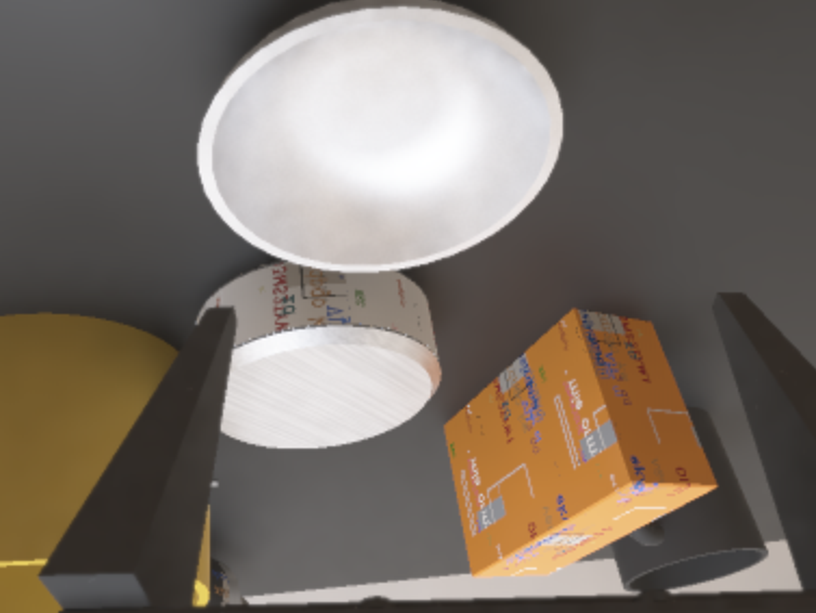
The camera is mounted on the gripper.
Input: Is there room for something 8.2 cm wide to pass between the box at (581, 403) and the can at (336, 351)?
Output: No.
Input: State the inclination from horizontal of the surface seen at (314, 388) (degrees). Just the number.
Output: 0
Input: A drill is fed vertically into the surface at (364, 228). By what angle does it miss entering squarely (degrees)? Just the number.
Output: 58
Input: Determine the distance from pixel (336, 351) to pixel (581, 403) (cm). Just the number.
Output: 10.8
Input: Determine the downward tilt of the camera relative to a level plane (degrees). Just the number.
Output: 33
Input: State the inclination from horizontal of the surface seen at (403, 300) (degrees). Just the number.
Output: 90
